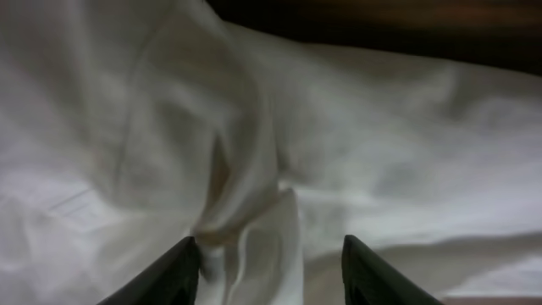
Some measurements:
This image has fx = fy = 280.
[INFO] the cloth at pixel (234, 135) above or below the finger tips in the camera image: above
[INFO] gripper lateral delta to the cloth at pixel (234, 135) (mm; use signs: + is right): -13
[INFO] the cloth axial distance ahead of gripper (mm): 21
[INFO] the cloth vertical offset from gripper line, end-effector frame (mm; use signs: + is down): -34
